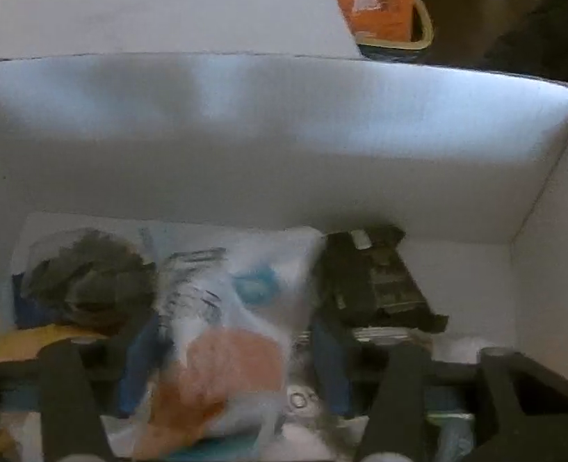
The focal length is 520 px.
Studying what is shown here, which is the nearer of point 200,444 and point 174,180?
point 200,444

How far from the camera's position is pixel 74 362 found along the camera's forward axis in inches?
3.60

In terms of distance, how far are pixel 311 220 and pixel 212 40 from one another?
0.18 m

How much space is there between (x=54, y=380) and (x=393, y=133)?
160 millimetres

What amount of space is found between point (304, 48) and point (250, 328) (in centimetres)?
26.4

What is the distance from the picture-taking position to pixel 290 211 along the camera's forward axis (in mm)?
253

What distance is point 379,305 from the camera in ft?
0.66

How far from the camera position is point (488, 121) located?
18.9cm

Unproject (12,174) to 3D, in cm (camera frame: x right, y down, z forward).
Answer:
(-14.4, -2.9, 24.8)

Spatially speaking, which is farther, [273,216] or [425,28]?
[425,28]

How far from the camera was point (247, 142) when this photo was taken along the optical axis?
0.22 metres

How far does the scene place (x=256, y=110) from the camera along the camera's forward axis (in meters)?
0.20

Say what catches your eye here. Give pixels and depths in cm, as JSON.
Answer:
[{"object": "bag", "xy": [231, 328], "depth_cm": 14.1}, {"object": "box", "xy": [248, 113], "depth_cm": 20.2}]

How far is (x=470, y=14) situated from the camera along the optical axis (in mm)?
1672

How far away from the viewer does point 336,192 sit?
238mm

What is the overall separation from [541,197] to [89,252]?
0.21m

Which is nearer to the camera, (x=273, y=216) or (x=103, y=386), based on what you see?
(x=103, y=386)

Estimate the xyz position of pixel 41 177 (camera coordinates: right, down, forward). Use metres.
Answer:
(-0.126, -0.027, 0.247)
